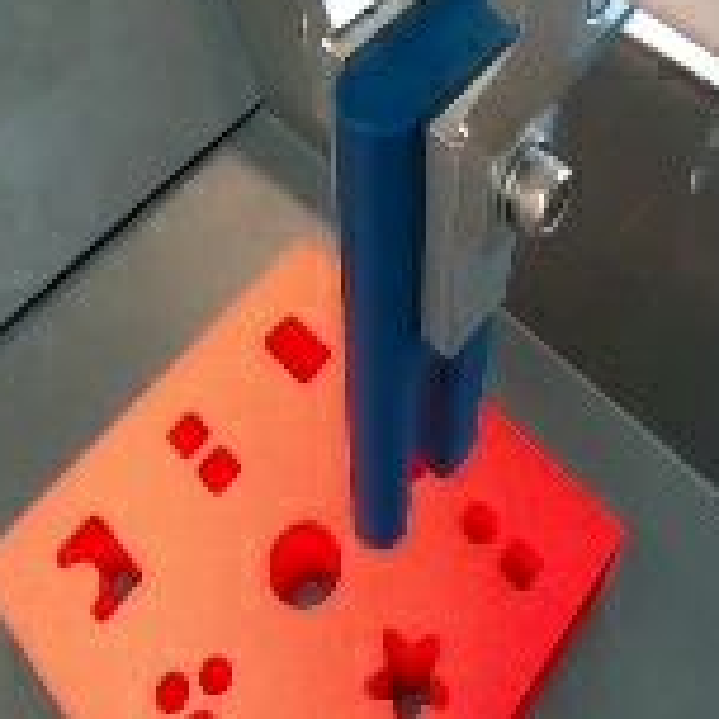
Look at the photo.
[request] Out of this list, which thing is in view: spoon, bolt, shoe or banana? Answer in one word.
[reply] Bolt
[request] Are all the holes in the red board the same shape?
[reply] No, the shapes differ.
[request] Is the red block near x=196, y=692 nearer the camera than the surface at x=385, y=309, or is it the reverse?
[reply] the surface at x=385, y=309
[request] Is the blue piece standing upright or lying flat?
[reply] The blue piece is upright, with its prongs pointing down.
